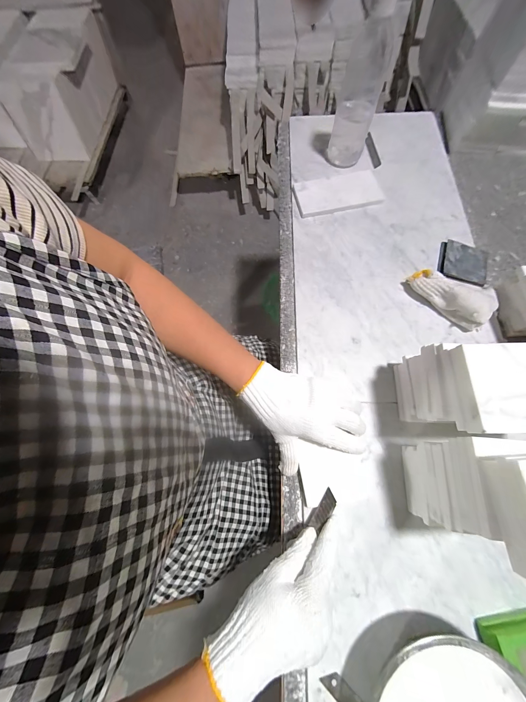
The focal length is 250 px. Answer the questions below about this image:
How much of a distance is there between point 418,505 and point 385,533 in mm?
57

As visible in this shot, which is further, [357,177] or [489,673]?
[357,177]

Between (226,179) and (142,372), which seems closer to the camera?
(142,372)

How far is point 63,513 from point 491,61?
0.815 metres

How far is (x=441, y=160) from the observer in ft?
1.709

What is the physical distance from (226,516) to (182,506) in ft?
0.649

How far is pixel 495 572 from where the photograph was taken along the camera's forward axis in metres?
0.293

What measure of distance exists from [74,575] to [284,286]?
403 millimetres

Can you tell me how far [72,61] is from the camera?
1.398 metres

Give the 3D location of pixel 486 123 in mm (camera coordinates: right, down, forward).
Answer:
(424, -430, 482)

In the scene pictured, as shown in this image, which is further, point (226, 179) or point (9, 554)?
point (226, 179)

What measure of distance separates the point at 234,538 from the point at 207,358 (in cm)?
25.6

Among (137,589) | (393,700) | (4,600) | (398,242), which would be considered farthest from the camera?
(398,242)

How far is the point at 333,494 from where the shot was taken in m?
0.310

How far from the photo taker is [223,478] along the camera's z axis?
364 mm

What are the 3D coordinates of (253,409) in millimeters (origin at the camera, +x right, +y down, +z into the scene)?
(-12, 71, 310)

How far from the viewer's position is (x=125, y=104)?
180.7cm

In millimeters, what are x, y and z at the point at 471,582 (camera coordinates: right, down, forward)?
(239, 264, 291)

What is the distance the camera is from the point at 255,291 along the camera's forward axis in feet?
4.319

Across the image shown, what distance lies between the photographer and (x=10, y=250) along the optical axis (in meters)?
0.139

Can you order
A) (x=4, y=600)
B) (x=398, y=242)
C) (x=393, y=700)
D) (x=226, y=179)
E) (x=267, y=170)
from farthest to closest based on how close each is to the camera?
1. (x=226, y=179)
2. (x=267, y=170)
3. (x=398, y=242)
4. (x=393, y=700)
5. (x=4, y=600)

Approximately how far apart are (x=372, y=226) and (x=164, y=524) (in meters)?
0.518

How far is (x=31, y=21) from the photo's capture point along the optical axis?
5.164 feet
